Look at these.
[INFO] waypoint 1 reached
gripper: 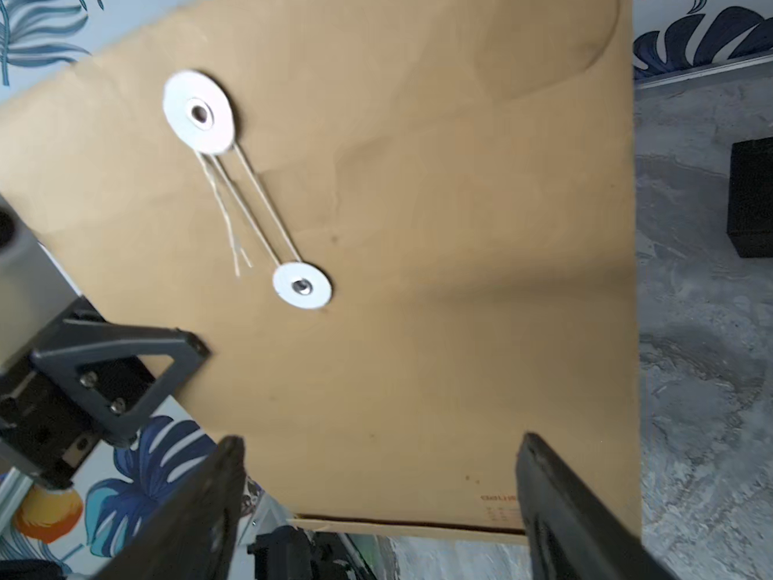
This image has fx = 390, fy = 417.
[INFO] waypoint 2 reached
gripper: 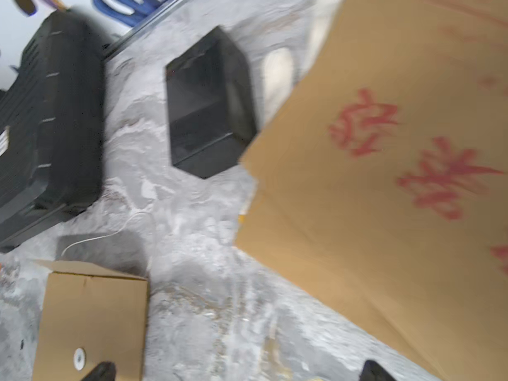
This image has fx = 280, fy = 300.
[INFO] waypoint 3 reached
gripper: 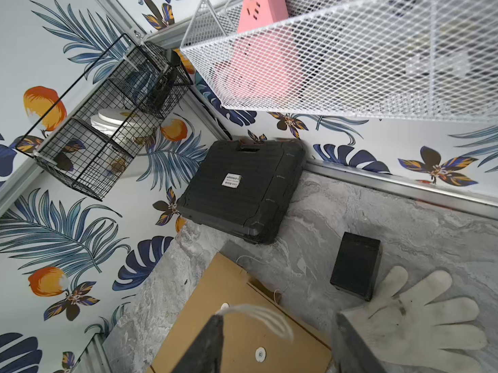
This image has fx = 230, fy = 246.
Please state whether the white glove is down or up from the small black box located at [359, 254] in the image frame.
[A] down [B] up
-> [A]
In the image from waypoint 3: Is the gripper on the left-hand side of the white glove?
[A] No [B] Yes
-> [B]
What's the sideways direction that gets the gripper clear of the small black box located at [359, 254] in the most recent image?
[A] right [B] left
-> [B]
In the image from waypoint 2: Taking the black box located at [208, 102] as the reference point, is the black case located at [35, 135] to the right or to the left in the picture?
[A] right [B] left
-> [B]
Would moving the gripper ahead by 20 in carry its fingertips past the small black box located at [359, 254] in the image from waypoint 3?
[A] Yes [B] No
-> [A]
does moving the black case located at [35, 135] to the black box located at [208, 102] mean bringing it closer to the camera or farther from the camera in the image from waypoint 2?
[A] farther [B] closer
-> [B]
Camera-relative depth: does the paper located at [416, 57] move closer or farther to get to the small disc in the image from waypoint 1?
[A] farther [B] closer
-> [A]
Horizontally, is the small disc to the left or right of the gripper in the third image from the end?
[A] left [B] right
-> [A]
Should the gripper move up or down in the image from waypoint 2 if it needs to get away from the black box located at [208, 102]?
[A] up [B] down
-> [B]
